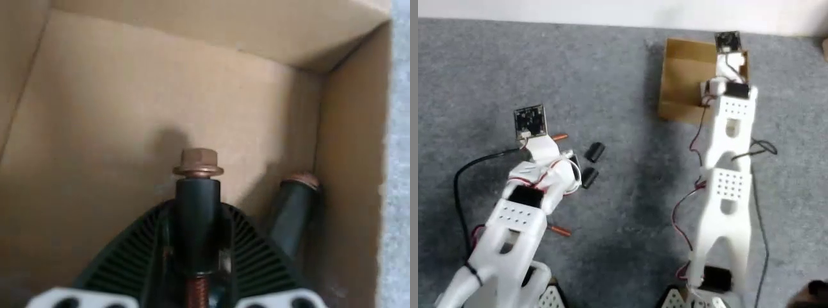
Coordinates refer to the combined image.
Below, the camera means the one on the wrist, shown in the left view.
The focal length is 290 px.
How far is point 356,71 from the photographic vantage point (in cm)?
15.4

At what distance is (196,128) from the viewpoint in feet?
0.516

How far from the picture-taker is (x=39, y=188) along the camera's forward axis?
0.141m

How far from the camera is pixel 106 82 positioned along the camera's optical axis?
0.155 m

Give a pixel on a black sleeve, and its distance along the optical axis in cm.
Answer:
(197,212), 11.3 cm

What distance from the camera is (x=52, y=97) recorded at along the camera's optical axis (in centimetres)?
15.0

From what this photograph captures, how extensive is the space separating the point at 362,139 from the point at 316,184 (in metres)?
0.031

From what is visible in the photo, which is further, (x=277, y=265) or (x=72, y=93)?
(x=72, y=93)

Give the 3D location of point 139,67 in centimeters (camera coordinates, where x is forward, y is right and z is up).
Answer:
(16.0, -4.0, 4.8)

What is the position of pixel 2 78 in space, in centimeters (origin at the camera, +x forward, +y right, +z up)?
(12.6, -9.2, 3.3)

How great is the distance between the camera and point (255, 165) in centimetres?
15.7

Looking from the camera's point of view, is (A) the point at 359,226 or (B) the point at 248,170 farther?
(B) the point at 248,170

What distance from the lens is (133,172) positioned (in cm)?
14.8

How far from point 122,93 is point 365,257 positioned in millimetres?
140

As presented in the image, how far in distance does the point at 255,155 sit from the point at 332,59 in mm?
73

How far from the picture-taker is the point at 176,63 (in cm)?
16.3

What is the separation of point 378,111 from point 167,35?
0.117 meters
